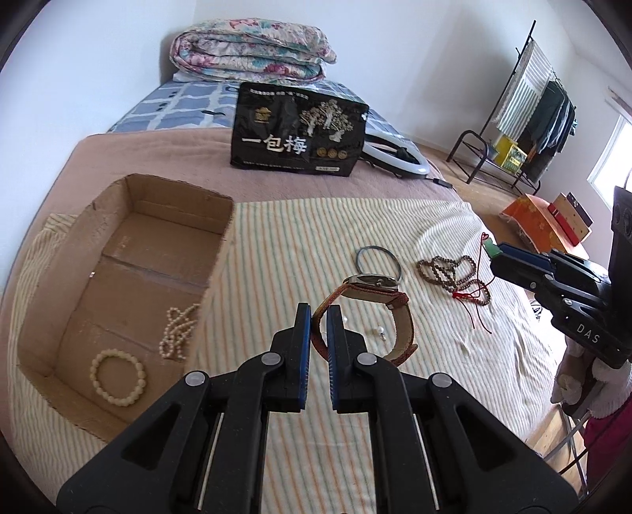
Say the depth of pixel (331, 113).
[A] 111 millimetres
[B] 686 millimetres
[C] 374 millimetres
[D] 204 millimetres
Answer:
[C]
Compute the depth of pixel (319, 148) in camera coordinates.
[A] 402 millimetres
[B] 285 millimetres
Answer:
[A]
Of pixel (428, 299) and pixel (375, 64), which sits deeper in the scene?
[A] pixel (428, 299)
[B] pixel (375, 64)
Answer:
[B]
